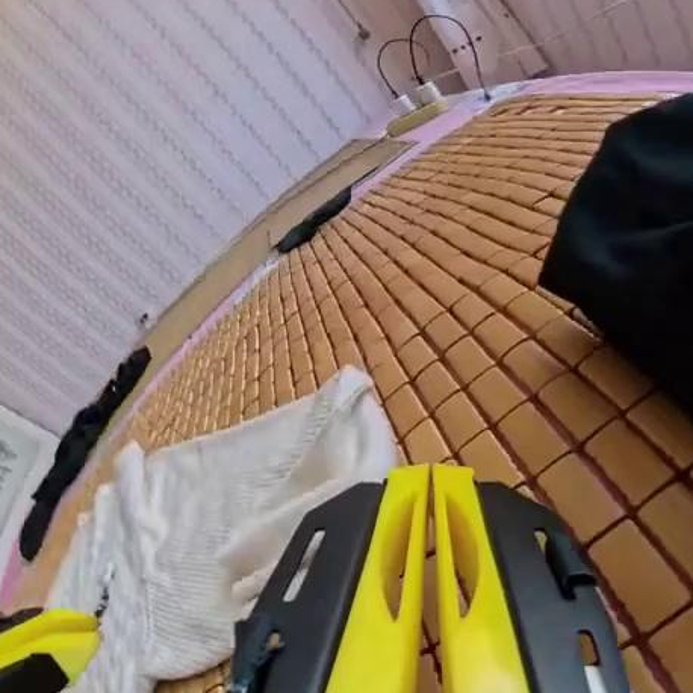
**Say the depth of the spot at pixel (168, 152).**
About 1.60 m.

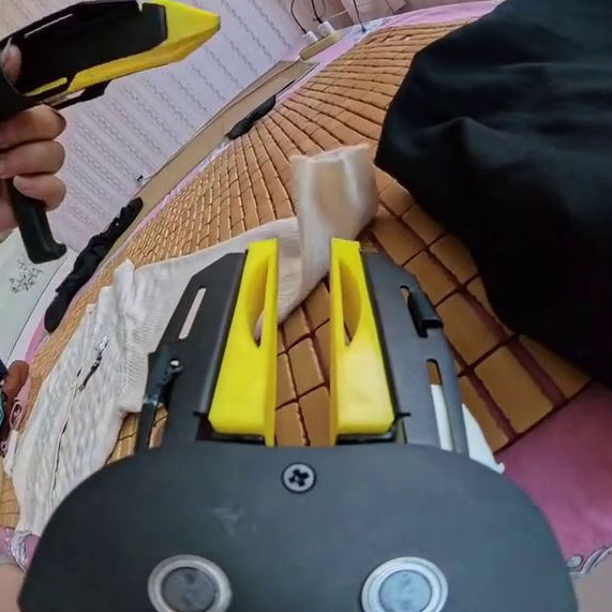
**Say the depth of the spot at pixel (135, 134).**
About 1.42 m.

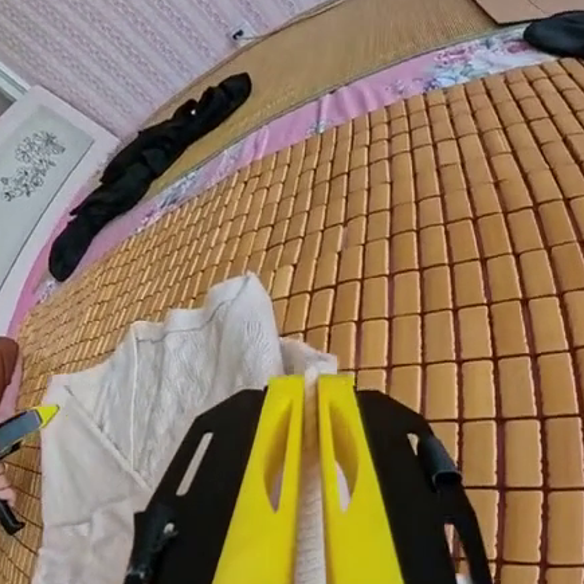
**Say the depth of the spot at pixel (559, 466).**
About 0.14 m.

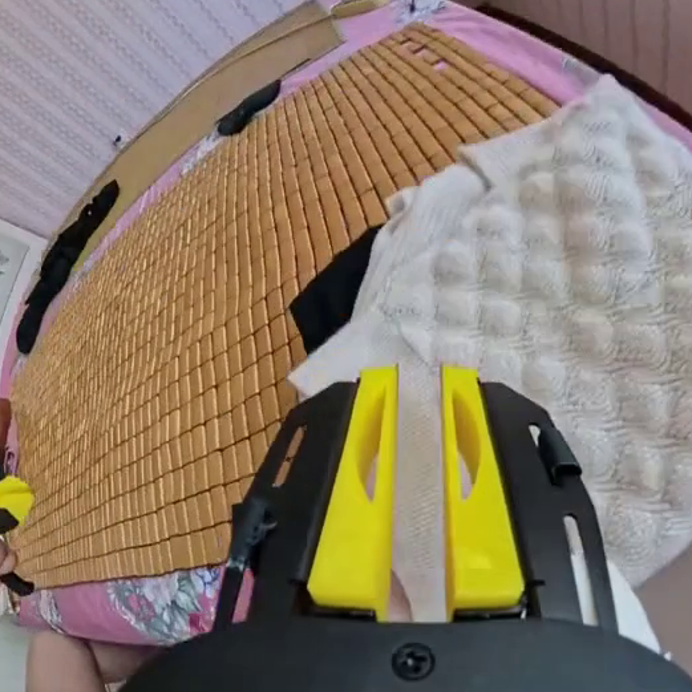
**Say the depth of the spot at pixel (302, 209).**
About 0.46 m.

